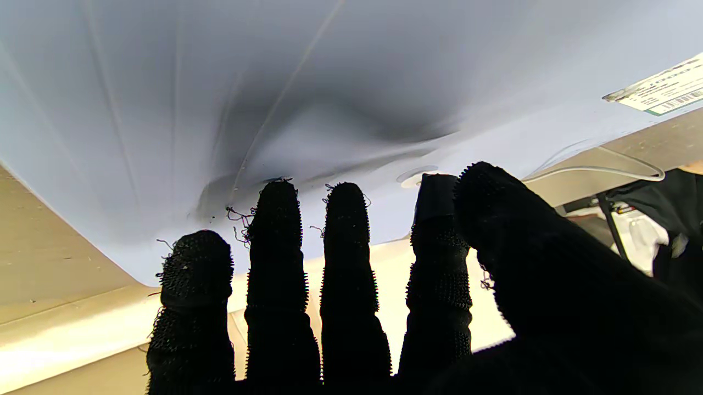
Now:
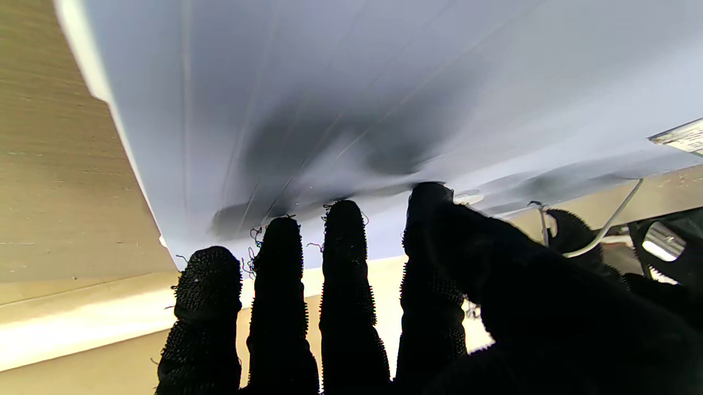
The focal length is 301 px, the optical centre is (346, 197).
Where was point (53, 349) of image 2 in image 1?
[17, 379]
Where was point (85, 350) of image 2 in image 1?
[54, 376]
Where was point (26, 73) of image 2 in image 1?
out of view
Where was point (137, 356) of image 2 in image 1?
[112, 377]
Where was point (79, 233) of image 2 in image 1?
[16, 252]
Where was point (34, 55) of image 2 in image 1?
out of view
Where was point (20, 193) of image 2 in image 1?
out of view
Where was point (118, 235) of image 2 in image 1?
[63, 250]
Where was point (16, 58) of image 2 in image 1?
out of view
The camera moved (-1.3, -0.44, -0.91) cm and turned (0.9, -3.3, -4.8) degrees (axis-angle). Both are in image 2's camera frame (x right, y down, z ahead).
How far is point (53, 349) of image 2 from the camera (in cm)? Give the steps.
Match in image 1: (17, 379)
Lens distortion: too large to triangulate
Estimated depth ~ 36.0 cm
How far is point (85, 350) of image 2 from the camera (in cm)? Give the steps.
Match in image 1: (54, 376)
Lens distortion: too large to triangulate
Estimated depth ~ 37.3 cm
